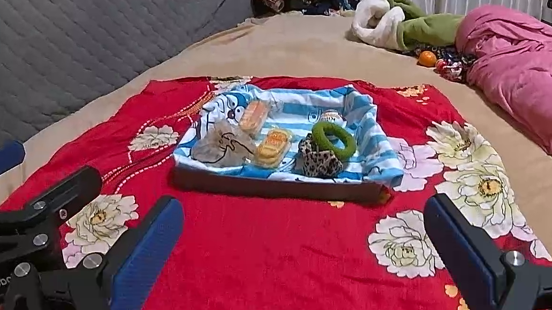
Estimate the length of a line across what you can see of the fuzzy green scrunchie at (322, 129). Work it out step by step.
Real size ~ 7.4 cm
Opposite edges: (312, 128), (354, 151)
Size in pixels = sqrt((354 - 312)**2 + (151 - 128)**2) = 48 px
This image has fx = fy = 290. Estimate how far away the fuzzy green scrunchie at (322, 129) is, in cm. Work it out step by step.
Distance from the camera = focal length * real size / size in pixels = 290 * 7.4 / 48 = 44.7 cm
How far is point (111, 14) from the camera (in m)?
0.759
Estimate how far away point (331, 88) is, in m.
0.634
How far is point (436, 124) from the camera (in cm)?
52.3
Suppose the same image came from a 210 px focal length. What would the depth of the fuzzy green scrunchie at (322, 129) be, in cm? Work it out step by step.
Distance from the camera = focal length * real size / size in pixels = 210 * 7.4 / 48 = 32.4 cm
